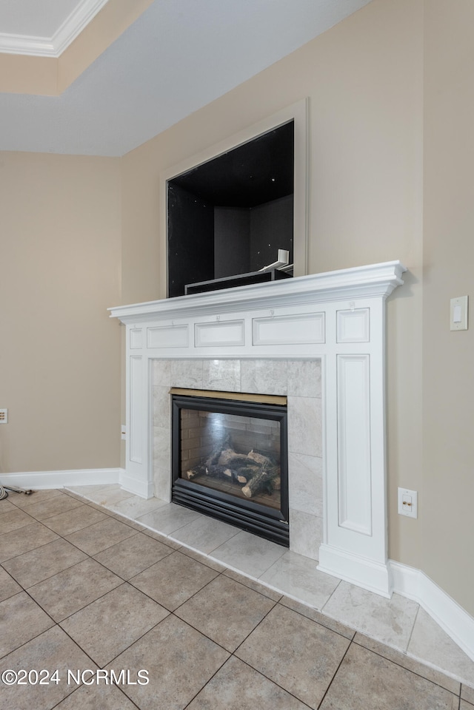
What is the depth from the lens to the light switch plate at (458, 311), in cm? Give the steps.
Edges: (459, 296), (459, 331)
Real size across the line of sight ≈ 13.2 cm
Size in pixels = 331 - 296 = 35 px
Focal length ≈ 350 px
Distance = focal length * real size / size in pixels = 350 * 13.2 / 35 = 132.0 cm
